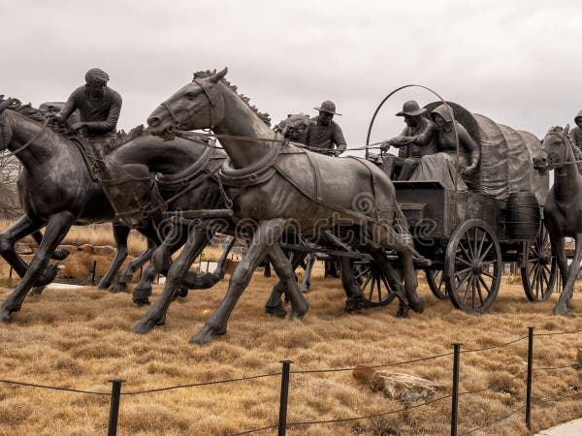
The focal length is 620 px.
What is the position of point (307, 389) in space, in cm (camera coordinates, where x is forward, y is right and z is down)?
(495, 14, 136)

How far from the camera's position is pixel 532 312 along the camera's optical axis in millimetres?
9226

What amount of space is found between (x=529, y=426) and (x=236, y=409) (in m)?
2.71

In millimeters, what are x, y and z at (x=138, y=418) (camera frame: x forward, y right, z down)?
(4095, -996, 1307)

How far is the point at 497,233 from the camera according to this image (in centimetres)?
994

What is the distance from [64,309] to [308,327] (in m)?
2.91

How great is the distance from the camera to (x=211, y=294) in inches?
376

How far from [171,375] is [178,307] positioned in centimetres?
309

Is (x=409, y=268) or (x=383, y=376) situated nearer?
(x=383, y=376)

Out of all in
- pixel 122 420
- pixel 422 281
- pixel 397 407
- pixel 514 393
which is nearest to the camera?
pixel 122 420

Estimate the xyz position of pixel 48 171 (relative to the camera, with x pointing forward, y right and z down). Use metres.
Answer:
(7.36, -2.83, -0.55)

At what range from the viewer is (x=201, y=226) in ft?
22.3

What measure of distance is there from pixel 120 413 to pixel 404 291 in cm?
484

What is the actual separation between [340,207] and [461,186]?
2.98 metres

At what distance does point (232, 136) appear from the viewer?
20.5ft

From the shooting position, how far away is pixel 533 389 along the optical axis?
6.14m

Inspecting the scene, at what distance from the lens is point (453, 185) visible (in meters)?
9.15

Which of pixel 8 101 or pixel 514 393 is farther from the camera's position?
pixel 8 101

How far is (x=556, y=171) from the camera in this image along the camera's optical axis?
961 cm

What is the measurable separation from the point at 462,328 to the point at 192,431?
180 inches

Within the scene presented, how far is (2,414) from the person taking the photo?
4125 millimetres

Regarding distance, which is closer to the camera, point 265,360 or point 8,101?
point 265,360

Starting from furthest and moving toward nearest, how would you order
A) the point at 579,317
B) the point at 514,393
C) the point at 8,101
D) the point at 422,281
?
the point at 422,281 → the point at 579,317 → the point at 8,101 → the point at 514,393
